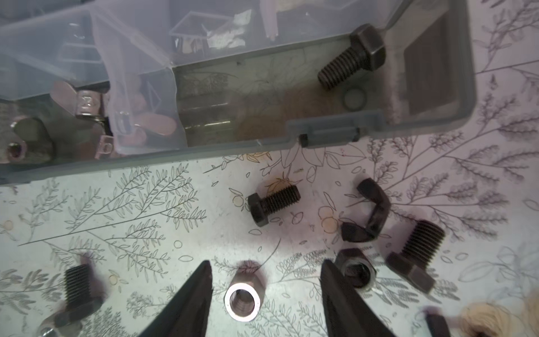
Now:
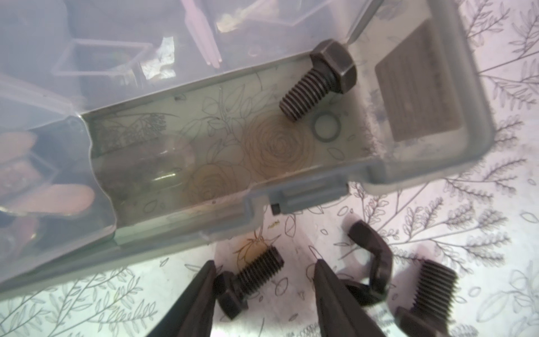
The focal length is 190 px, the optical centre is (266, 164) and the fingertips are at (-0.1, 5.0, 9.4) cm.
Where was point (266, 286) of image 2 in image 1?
[285, 214]
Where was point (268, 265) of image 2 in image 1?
[289, 195]
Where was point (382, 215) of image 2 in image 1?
[390, 178]
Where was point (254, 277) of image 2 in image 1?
[277, 200]
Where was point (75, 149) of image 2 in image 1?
[165, 92]
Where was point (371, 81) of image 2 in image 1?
[400, 64]
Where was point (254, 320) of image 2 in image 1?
[273, 237]
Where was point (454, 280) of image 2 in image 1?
[442, 237]
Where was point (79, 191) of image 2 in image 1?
[168, 121]
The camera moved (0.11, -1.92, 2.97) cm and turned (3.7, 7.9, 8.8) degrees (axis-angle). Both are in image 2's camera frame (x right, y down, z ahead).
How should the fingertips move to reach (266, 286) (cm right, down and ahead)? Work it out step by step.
Match in image 1: (285, 214)
Lens distortion: small
Without the rotation = (285, 214) rotated by (-3.7, -7.9, -8.8) degrees = (267, 225)
Parallax in y = 225 - 286 = -61 px
Pixels from centre = 225 - 164 = 61 px
Depth = (focal length * move down - pixels from centre * move ahead) / parallax = (190 * (-1.92) - 61 * 2.97) / (-61) = (-364.8 - 181.17) / (-61) = -545.97 / (-61) = 9.0 cm
Right of the camera ~ 0.0 cm
Down from the camera ~ 5.4 cm
Offset = (right, down, depth) - fingertips = (0.0, 5.4, 9.0) - (-0.1, 5.0, 9.4) = (0.1, 0.4, -0.4) cm
Would closing now pinch that exact spot? yes
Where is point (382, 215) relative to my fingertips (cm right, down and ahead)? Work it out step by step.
Match in image 1: (390, 178)
Lens distortion: small
Without the rotation = (390, 178) rotated by (-3.7, -7.9, -8.8) degrees = (357, 173)
Parallax in y = 173 - 215 = -42 px
Pixels from centre = 173 - 164 = 9 px
Depth = (focal length * move down - pixels from centre * move ahead) / parallax = (190 * (-1.92) - 9 * 2.97) / (-42) = (-364.8 - 26.73) / (-42) = -391.53 / (-42) = 9.3 cm
Right of the camera = (x - centre x) * depth / focal length = (382 - 266) * 9.3 / 190 = 5.7 cm
Down from the camera = (y - centre y) * depth / focal length = (215 - 164) * 9.3 / 190 = 2.5 cm
Offset = (right, down, depth) - fingertips = (5.7, 2.5, 9.3) - (-0.1, 5.0, 9.4) = (5.8, -2.5, -0.1) cm
Would closing now pinch that exact spot? no
